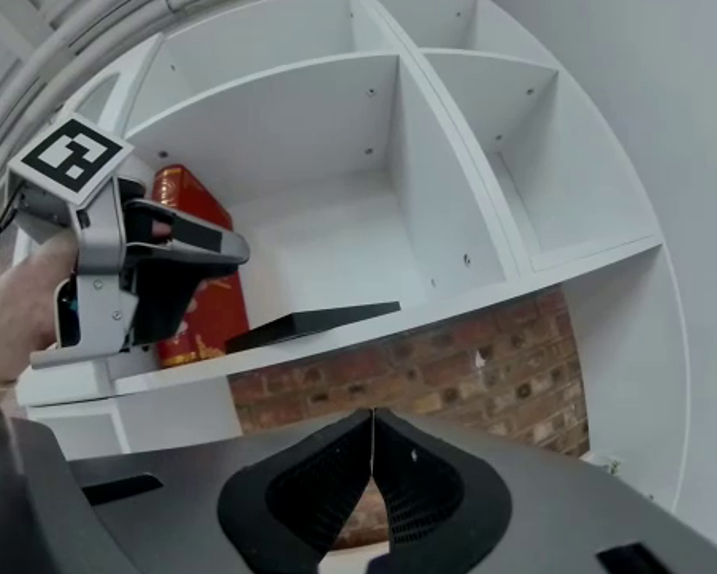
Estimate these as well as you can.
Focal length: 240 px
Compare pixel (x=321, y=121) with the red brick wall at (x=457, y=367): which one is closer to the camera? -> pixel (x=321, y=121)
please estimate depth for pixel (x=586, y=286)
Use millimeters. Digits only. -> 346
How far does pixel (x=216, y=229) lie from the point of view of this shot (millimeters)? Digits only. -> 182
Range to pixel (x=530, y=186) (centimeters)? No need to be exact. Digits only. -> 41
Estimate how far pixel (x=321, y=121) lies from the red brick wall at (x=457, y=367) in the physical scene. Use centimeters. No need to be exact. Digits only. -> 51
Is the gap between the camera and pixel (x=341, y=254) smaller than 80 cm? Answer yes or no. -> Yes
